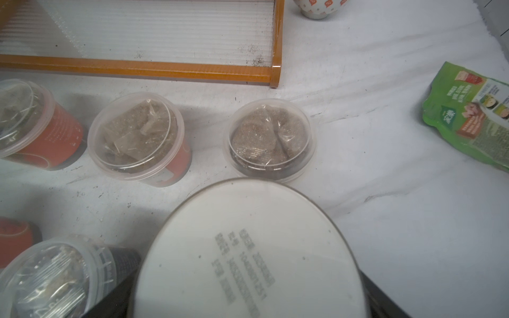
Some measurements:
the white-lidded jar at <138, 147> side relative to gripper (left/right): Left
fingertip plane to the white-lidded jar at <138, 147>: 7.7 centimeters
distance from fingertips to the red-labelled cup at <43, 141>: 22.7 centimeters
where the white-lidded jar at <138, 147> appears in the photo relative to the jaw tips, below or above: Above
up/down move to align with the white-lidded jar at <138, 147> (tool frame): 2.8 centimeters up
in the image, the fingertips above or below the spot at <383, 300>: Above
